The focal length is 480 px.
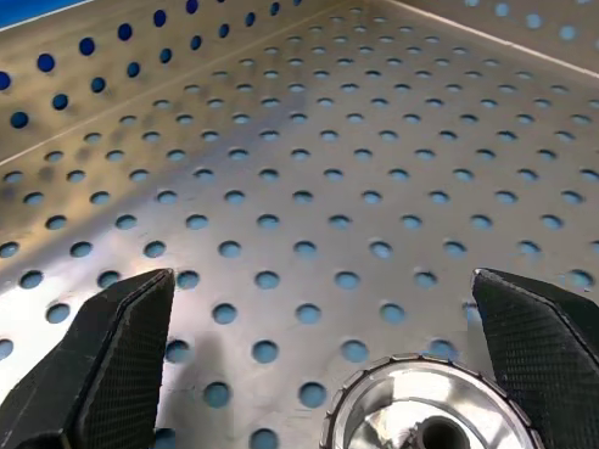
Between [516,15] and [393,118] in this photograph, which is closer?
[393,118]

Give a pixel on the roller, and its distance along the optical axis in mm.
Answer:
(437,448), 77 mm

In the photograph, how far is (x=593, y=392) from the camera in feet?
0.224

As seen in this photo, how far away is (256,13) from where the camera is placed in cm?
21.5

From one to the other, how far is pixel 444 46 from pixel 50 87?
0.577 ft

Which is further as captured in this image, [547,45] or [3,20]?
[547,45]

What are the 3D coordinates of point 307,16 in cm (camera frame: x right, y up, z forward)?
(0.4, 10.6, 24.4)

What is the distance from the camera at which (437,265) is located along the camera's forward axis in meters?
0.137

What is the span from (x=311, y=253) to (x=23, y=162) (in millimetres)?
104

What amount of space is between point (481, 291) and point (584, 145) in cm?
11.1

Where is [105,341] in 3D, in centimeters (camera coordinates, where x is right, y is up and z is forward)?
(-2.8, -1.7, 6.8)

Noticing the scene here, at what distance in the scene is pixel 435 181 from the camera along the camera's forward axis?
0.163 m

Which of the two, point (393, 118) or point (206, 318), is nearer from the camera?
point (206, 318)

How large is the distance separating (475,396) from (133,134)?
0.141m

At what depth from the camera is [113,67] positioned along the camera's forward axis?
0.173 m

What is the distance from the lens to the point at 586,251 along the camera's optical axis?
0.475 ft

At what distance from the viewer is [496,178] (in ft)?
0.544

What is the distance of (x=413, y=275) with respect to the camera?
0.134 metres
